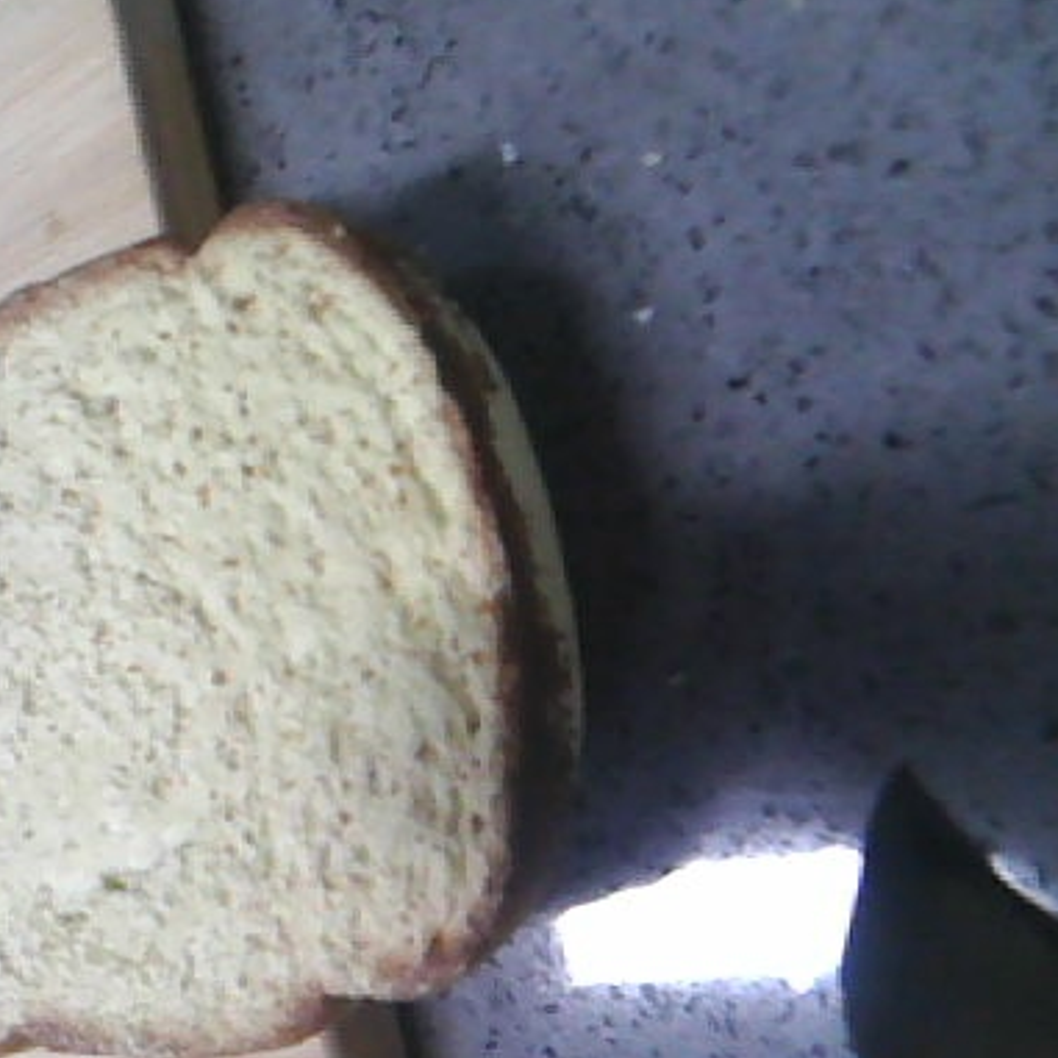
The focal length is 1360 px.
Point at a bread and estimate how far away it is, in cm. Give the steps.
Location: (181, 612)
Edges: (52, 282), (321, 1023)
Span in pixels = √((321 - 52)² + (1023 - 282)²) = 788 px
Real span ≈ 11.2 cm
Depth = focal length · real span / span in pixels = 1360 · 11.2 / 788 = 19.3 cm
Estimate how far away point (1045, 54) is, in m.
0.15
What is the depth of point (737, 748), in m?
0.18
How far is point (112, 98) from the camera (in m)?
0.22
